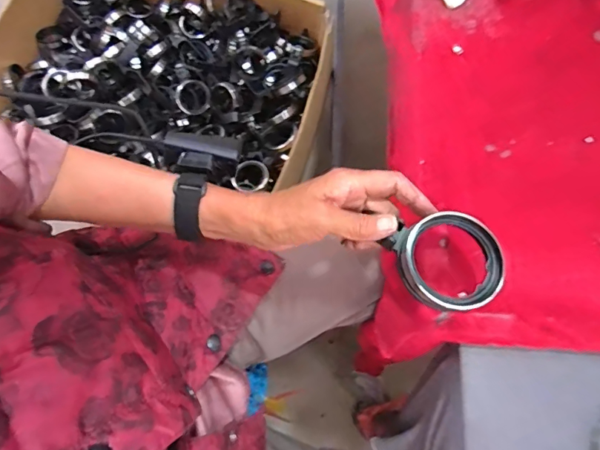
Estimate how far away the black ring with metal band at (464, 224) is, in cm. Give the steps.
Opposite edges: (380, 245), (499, 245)
Actual span ≈ 9.1 cm
Span in the image = 499 − 380 = 119 px
Focal length ≈ 430 px
Distance = focal length × actual span / span in the image = 430 × 9.1 / 119 = 32.9 cm
